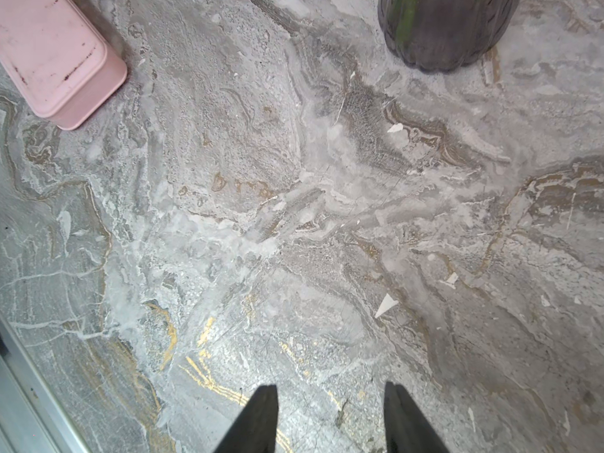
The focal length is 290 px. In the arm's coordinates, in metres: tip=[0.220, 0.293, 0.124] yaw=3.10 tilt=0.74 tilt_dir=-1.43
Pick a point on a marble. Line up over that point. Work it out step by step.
Marble: pixel (190, 243)
Going straight down, the gripper lands at: (361, 355)
Offset right in the image ≈ -0.143 m
Offset up in the image ≈ 0.080 m
Image right, in the arm's axes = (cos(yaw), sin(yaw)) = (cos(3.10), sin(3.10)) = (-0.999, 0.042)
Image up, in the arm's axes = (-sin(yaw), cos(yaw)) = (-0.042, -0.999)
Move = offset right · image right + offset up · image up = -0.143 · (-0.999, 0.042) + 0.080 · (-0.042, -0.999) = (0.139, -0.086) m
Target = tip + move = (0.220, 0.293) + (0.139, -0.086) = (0.359, 0.207) m
Distance to move = √(0.139² + (-0.086)²) = 0.163 m
Lined up to begin with (within 0.02 m)? 0.163 ≥ 0.02, so no
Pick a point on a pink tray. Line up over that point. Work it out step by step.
Pink tray: pixel (64, 68)
Going straight down, the gripper lands at: (361, 355)
Offset right in the image ≈ -0.274 m
Offset up in the image ≈ 0.235 m
Image right, in the arm's axes = (cos(yaw), sin(yaw)) = (cos(3.10), sin(3.10)) = (-0.999, 0.042)
Image up, in the arm's axes = (-sin(yaw), cos(yaw)) = (-0.042, -0.999)
Move = offset right · image right + offset up · image up = -0.274 · (-0.999, 0.042) + 0.235 · (-0.042, -0.999) = (0.264, -0.246) m
Target = tip + move = (0.220, 0.293) + (0.264, -0.246) = (0.484, 0.047) m
Distance to move = √(0.264² + (-0.246)²) = 0.361 m
Lined up to begin with (within 0.02 m)? 0.361 ≥ 0.02, so no
